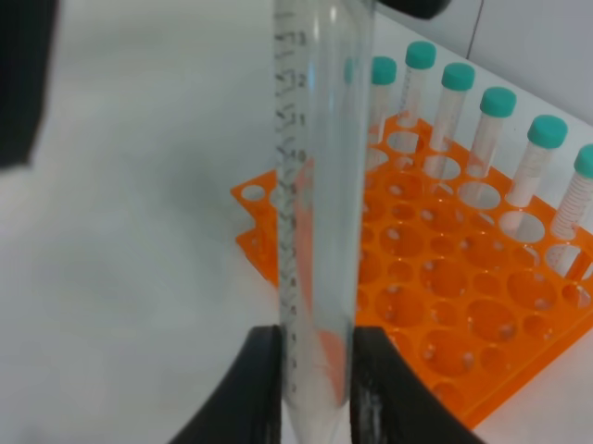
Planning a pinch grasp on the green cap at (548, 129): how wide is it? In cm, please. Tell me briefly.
Somewhere near 2.1 cm.
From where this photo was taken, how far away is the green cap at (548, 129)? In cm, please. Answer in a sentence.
The camera is 34.2 cm from the green cap at (548, 129).
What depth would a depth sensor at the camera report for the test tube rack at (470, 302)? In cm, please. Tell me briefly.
33.0 cm.
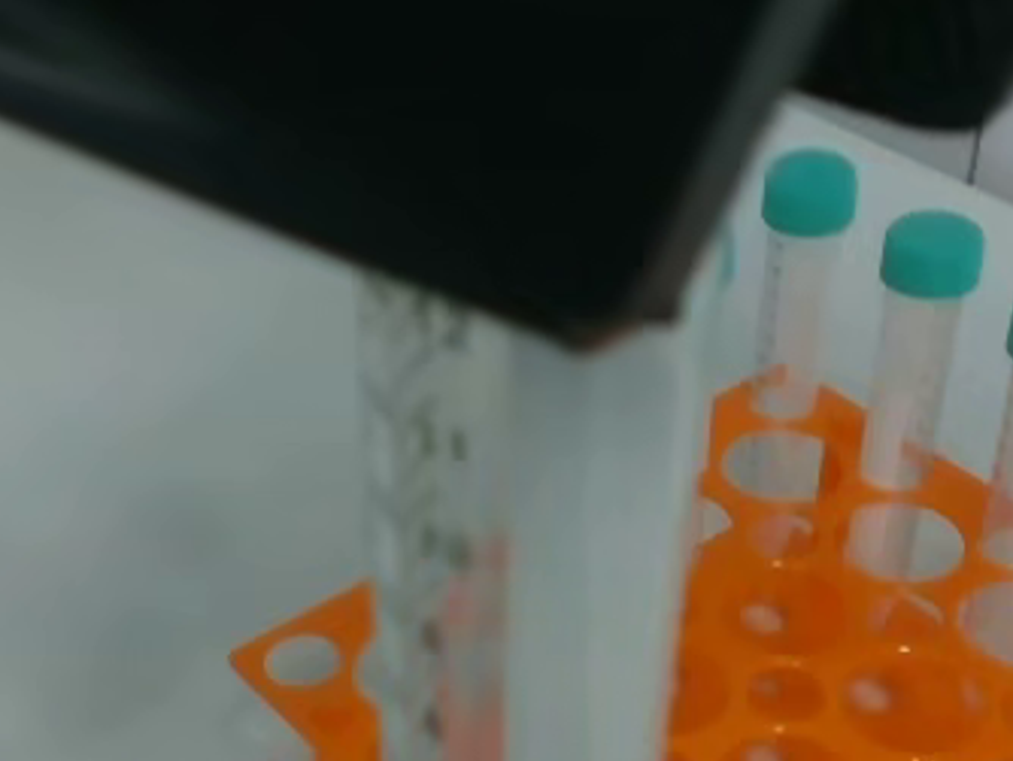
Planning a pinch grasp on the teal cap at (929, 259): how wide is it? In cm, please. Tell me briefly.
Somewhere near 2.1 cm.
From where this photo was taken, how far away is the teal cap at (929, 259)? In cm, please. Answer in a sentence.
The camera is 39.3 cm from the teal cap at (929, 259).
